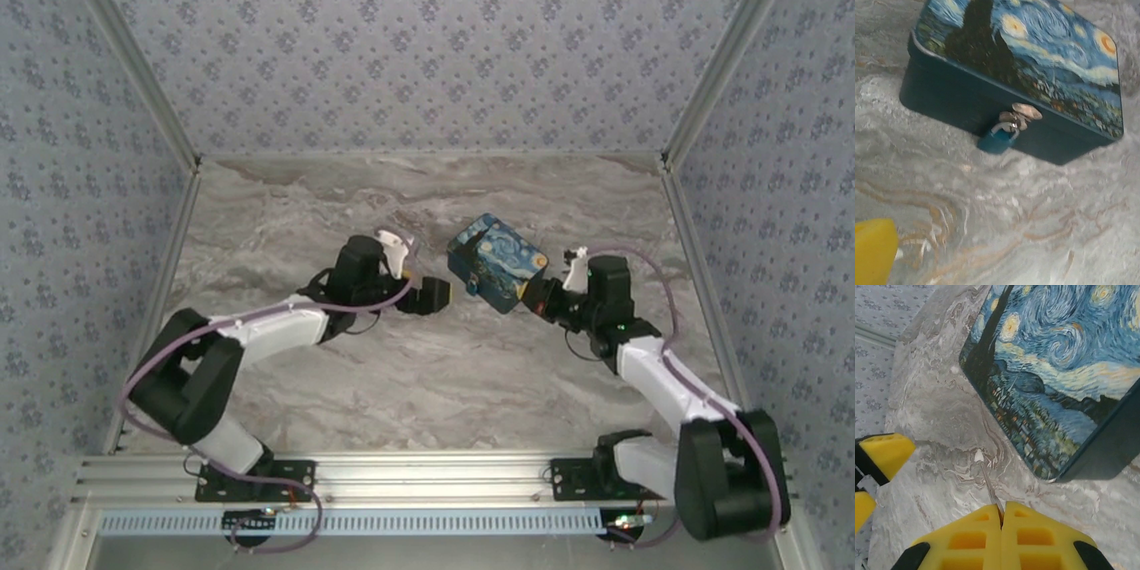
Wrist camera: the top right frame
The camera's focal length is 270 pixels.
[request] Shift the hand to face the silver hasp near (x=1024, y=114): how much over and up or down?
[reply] left by 0.2 cm; up by 0.3 cm
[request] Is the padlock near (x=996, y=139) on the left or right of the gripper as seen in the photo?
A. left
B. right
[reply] A
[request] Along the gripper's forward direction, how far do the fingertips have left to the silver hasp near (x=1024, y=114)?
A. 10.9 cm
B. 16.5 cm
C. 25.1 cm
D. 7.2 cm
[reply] A
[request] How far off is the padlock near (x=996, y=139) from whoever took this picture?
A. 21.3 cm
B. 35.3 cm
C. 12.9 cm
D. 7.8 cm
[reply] A
